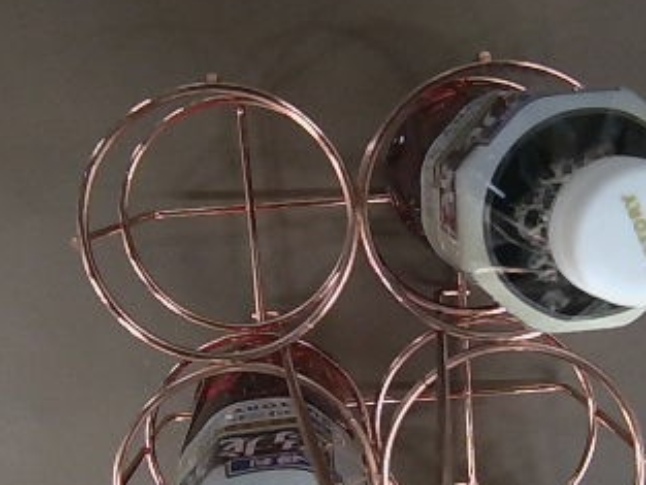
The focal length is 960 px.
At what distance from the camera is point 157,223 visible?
0.427 m

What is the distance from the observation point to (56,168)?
1.406 ft

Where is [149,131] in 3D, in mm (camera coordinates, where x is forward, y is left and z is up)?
(423, 74, 47)

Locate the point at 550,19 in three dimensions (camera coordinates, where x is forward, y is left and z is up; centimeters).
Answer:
(39.9, -9.3, 9.0)

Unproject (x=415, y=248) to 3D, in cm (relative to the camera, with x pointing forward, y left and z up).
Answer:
(41.5, -4.0, -0.3)

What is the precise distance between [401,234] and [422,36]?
0.269ft

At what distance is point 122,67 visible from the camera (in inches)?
16.54

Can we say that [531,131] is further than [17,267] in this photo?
No

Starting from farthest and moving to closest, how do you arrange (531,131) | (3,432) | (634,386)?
1. (3,432)
2. (634,386)
3. (531,131)

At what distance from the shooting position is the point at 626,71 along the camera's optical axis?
0.398 m

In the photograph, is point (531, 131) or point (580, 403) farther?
point (580, 403)

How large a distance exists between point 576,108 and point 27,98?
274 mm

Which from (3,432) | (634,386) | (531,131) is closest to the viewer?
(531,131)

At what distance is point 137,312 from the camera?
1.416 ft

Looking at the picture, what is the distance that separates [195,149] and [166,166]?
0.015 meters

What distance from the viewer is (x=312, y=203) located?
16.38 inches

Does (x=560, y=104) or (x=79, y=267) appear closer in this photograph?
(x=560, y=104)

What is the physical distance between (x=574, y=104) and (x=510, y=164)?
20 mm

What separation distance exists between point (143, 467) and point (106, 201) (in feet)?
0.401

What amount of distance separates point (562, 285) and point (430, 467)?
224mm

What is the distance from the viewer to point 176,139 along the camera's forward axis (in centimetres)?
42.2

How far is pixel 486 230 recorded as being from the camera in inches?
9.12

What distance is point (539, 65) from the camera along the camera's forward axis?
0.400 meters
